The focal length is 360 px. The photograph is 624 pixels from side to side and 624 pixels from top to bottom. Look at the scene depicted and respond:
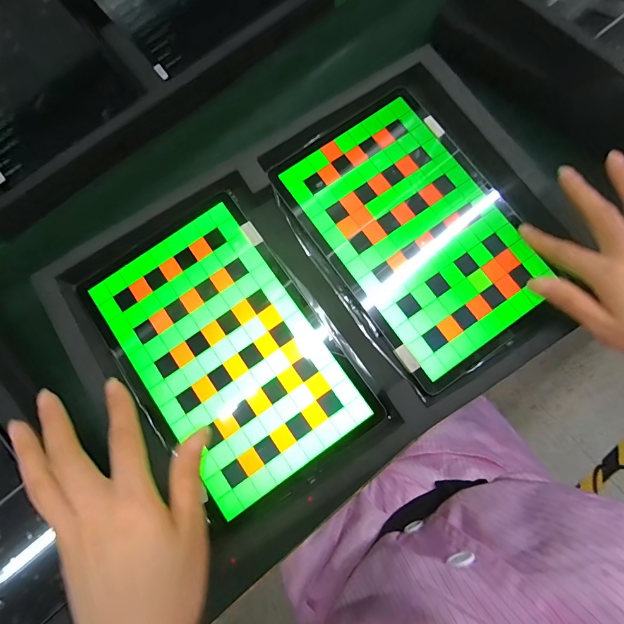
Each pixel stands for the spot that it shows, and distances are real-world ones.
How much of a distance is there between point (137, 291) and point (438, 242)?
27.6 centimetres

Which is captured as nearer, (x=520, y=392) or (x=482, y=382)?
(x=482, y=382)

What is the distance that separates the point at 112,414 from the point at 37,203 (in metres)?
0.241

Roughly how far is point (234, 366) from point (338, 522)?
25.3cm

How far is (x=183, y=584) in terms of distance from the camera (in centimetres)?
18.7

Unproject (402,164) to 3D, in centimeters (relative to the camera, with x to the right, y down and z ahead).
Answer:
(8.5, -13.9, 33.9)

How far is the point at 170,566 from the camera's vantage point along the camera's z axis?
186mm

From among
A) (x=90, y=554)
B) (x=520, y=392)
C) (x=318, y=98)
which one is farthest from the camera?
(x=520, y=392)

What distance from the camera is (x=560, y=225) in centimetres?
30.9

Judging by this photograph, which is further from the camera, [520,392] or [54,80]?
[520,392]

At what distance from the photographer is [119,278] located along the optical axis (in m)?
0.326

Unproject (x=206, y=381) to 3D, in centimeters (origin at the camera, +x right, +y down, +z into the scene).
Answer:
(-9.1, 5.9, 30.8)

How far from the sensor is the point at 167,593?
0.181 metres

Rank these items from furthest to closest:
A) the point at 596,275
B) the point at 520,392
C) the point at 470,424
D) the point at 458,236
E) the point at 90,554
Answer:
the point at 520,392 > the point at 470,424 > the point at 458,236 > the point at 596,275 > the point at 90,554

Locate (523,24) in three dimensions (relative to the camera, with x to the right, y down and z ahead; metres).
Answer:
(0.189, -0.256, 0.320)

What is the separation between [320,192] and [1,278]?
31.1 centimetres

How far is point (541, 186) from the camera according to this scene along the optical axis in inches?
12.39

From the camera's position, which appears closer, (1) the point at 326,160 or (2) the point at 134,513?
(2) the point at 134,513

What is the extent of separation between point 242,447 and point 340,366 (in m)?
0.106

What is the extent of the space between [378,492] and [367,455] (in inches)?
5.59

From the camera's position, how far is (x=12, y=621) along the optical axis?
284mm

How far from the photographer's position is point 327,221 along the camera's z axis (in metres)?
0.333

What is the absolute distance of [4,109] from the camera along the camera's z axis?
37.6cm
